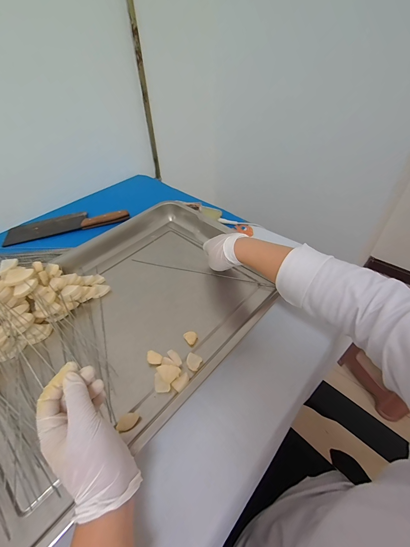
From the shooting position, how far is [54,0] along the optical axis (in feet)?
2.011

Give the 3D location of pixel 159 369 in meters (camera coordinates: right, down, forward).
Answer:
(-0.070, 0.147, 0.396)

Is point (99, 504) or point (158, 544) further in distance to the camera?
point (158, 544)

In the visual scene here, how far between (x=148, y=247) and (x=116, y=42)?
60.1cm

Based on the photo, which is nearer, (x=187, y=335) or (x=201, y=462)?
(x=201, y=462)

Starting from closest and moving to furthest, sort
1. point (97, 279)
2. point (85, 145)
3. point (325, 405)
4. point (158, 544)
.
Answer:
1. point (158, 544)
2. point (325, 405)
3. point (97, 279)
4. point (85, 145)

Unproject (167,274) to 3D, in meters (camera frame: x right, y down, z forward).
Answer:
(-0.081, 0.003, 0.558)

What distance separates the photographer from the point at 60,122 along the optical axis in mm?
744

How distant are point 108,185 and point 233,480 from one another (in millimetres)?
884

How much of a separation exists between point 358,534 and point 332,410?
0.262 metres

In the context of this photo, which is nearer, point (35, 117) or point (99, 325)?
point (99, 325)

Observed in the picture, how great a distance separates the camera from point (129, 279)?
54.8 cm

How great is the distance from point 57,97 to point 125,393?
79.4cm

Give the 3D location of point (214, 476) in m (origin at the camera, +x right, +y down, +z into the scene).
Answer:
(0.012, 0.256, 0.326)

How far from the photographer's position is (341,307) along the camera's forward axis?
0.345m

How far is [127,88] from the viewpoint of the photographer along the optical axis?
2.605ft

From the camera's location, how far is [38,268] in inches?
18.74

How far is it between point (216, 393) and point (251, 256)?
0.702 feet

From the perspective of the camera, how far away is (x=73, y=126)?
2.502 ft

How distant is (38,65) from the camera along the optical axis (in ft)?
2.173

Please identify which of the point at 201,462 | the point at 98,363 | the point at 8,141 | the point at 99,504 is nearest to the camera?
the point at 99,504

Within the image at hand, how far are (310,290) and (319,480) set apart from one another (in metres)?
0.331

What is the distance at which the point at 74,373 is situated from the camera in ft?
0.915
